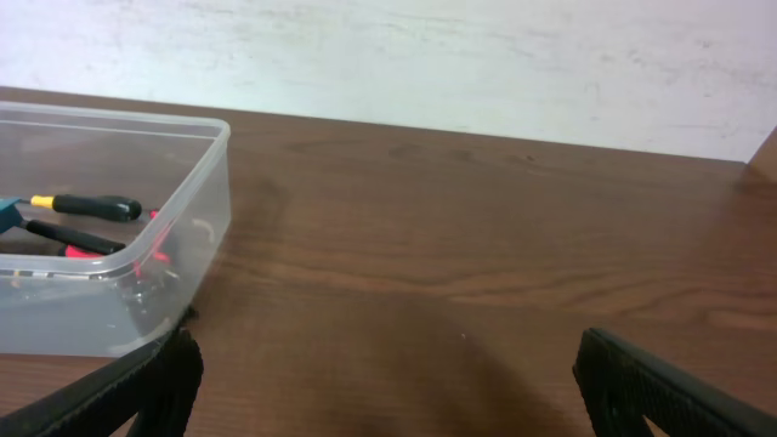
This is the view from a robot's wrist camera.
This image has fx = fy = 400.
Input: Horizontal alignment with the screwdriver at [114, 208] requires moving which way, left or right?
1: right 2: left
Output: 2: left
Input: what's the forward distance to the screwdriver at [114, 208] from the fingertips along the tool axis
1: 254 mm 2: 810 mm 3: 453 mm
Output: 1: 254 mm
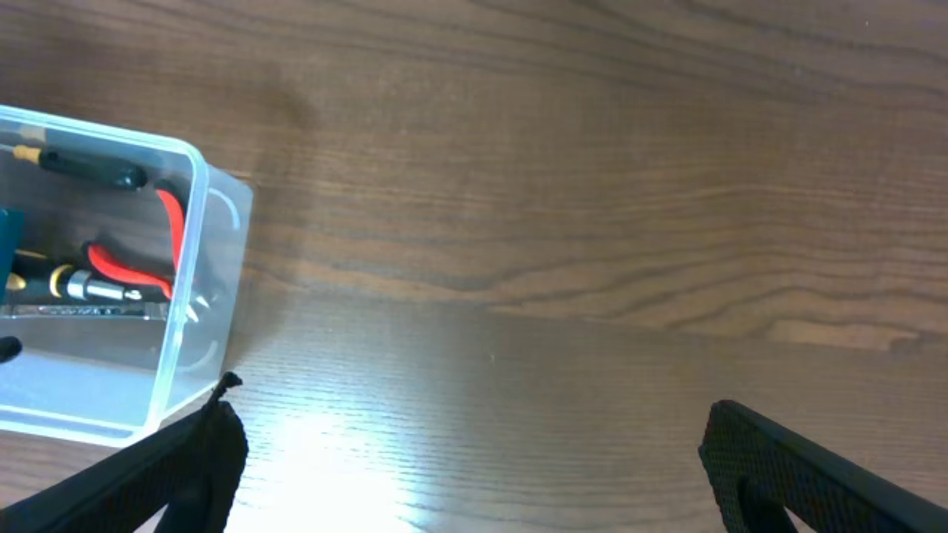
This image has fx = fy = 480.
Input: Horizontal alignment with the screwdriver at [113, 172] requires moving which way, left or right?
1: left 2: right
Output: 1: left
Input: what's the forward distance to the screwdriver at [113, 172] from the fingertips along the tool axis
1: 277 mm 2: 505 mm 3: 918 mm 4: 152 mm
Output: 1: 277 mm
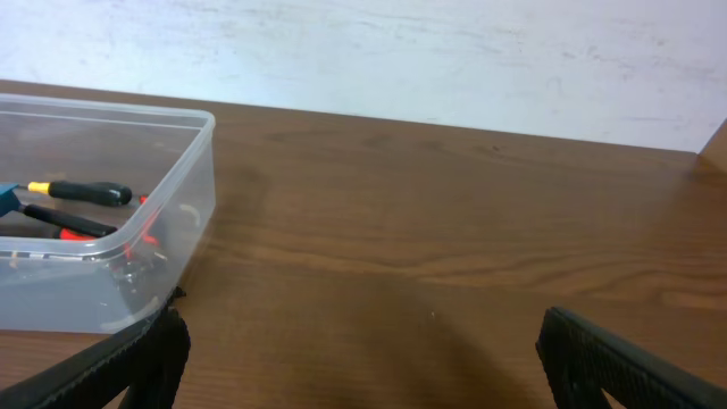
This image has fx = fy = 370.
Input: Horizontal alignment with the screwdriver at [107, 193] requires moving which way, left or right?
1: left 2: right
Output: 1: left
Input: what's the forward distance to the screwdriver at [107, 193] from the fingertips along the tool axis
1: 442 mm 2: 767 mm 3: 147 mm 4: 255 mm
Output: 4: 255 mm
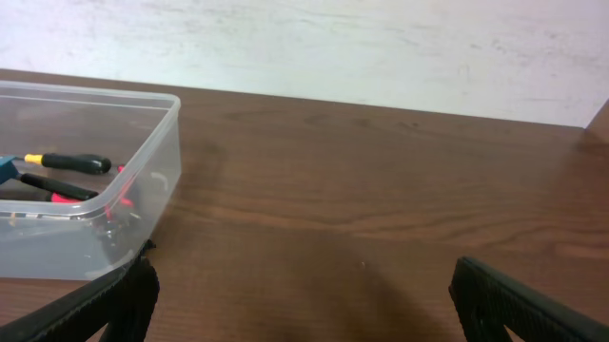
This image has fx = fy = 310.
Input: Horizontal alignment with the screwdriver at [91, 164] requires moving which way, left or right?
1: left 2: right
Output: 1: left
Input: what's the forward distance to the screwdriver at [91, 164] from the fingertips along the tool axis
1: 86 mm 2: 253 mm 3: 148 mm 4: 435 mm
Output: 2: 253 mm
